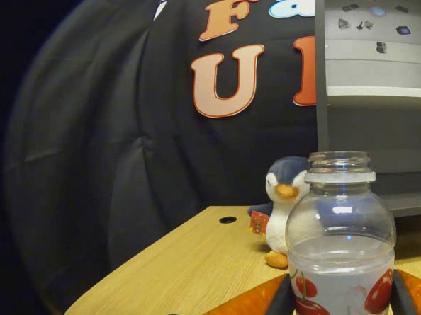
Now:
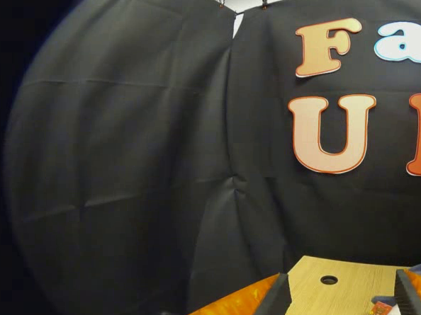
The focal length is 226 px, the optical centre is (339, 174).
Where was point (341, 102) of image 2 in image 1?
[234, 53]
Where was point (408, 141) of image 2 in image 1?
[292, 76]
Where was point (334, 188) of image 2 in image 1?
[232, 133]
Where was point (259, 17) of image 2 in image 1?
[178, 1]
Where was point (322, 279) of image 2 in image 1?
[221, 220]
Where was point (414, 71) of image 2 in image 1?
[302, 23]
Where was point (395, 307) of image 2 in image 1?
[273, 216]
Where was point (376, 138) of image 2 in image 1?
[264, 78]
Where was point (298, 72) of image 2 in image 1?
[201, 37]
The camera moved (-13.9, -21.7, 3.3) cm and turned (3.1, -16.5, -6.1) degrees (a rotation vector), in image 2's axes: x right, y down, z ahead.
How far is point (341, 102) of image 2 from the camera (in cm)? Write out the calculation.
Same point in image 1: (234, 53)
Lens distortion: too large to triangulate
Depth by eye ≈ 75.8 cm
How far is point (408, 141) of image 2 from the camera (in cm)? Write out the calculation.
Same point in image 1: (292, 76)
Lens distortion: too large to triangulate
Depth by eye ≈ 71.4 cm
